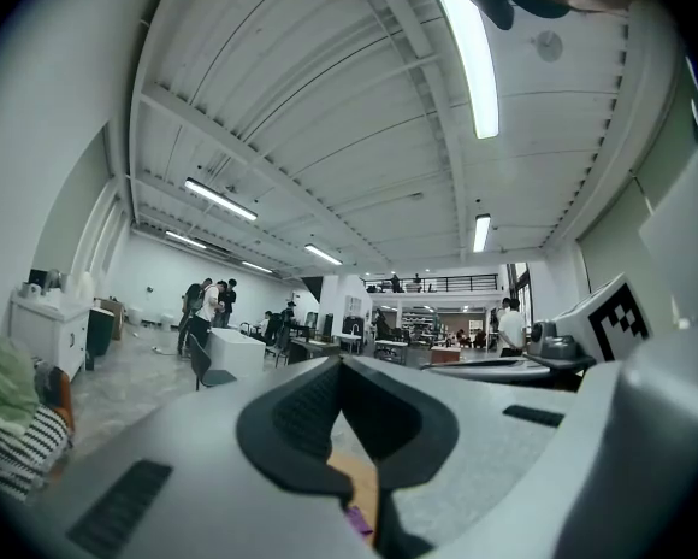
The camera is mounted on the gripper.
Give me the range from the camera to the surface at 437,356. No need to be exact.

About 357 cm.

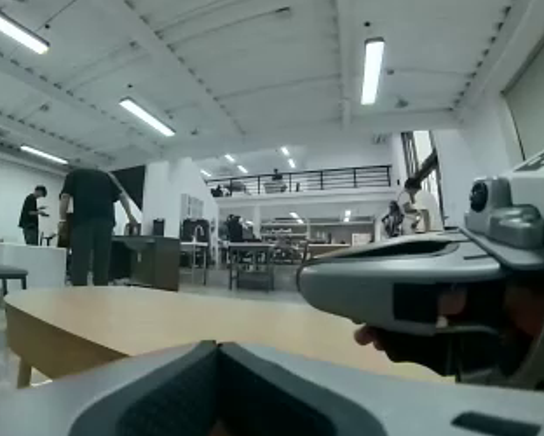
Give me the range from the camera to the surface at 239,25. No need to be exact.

About 237 cm.

